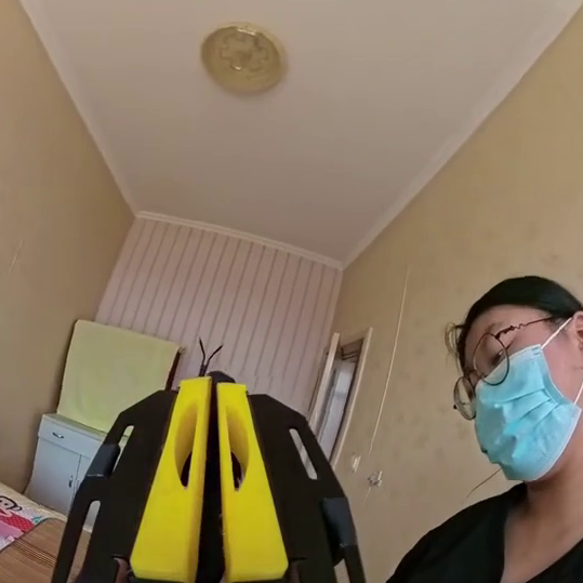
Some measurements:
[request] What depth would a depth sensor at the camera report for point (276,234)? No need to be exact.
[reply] Approx. 3.2 m.
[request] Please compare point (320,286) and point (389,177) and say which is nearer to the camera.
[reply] Point (389,177).
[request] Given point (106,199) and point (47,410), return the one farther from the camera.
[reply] Point (106,199).
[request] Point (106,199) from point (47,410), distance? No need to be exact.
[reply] Approx. 2.0 m.
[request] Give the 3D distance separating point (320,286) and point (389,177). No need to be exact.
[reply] Approx. 1.4 m.
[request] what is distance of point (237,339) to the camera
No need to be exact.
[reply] Approx. 2.8 m.
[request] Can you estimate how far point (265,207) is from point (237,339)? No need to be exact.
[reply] Approx. 1.3 m.
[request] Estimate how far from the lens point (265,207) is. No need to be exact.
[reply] Approx. 2.9 m.
